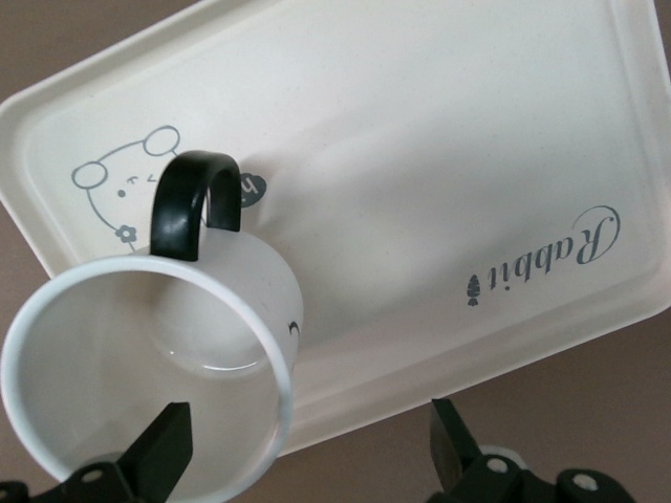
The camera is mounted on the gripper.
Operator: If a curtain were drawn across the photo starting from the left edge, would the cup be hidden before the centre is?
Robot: Yes.
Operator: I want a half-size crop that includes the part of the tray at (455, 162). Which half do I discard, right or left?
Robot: Left.
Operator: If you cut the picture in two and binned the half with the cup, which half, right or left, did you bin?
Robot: Left.
